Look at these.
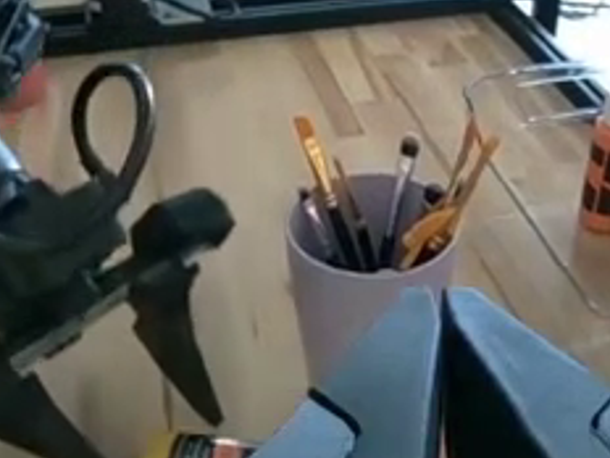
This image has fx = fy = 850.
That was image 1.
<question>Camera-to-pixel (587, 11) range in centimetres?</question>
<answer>roughly 268.7 centimeters</answer>
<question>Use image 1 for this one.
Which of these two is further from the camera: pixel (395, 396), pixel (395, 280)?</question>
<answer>pixel (395, 280)</answer>
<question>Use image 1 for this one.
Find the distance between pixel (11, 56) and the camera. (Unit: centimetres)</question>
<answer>roughly 41.4 centimeters</answer>
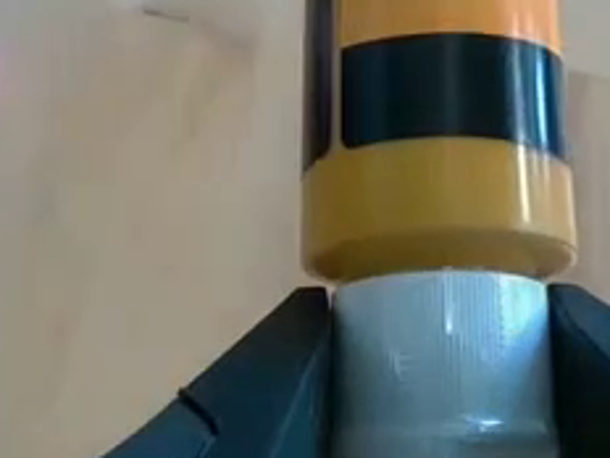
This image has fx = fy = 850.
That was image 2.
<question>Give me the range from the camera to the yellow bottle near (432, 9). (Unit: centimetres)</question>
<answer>roughly 9.7 centimeters</answer>
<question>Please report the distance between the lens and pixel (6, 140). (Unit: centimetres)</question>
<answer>roughly 22.0 centimeters</answer>
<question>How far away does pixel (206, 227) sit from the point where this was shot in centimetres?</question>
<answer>roughly 22.2 centimeters</answer>
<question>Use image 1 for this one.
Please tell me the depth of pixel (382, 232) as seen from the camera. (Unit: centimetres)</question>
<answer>roughly 40.2 centimeters</answer>
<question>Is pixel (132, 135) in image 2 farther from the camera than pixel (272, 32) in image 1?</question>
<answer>no</answer>
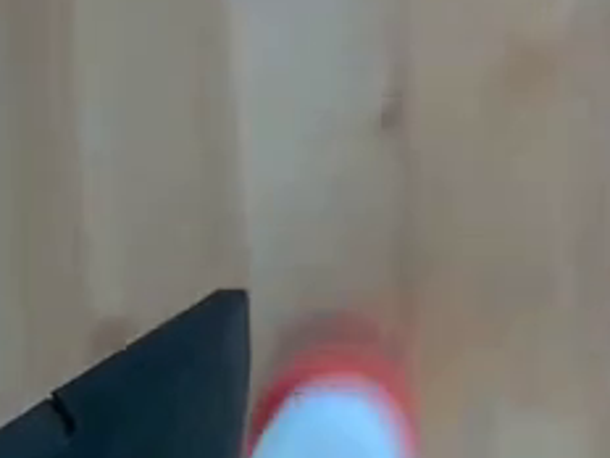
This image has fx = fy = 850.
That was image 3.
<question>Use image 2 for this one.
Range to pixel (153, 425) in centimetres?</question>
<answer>roughly 7.1 centimeters</answer>
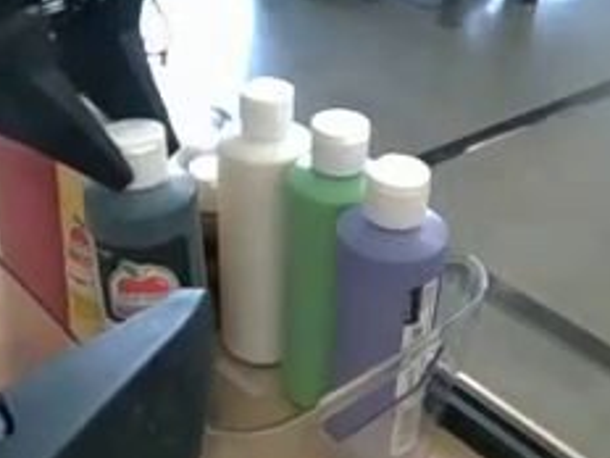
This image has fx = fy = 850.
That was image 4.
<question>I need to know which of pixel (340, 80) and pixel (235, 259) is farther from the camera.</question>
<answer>pixel (340, 80)</answer>
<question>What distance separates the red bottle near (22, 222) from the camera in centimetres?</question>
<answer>roughly 44.9 centimeters</answer>
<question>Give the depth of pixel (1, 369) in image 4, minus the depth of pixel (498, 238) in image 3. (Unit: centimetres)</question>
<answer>26.4 centimeters</answer>
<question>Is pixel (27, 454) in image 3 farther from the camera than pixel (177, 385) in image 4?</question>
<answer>no</answer>
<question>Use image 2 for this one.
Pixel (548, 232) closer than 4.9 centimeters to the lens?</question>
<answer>no</answer>
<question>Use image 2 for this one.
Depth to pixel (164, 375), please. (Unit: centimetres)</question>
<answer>roughly 21.0 centimeters</answer>
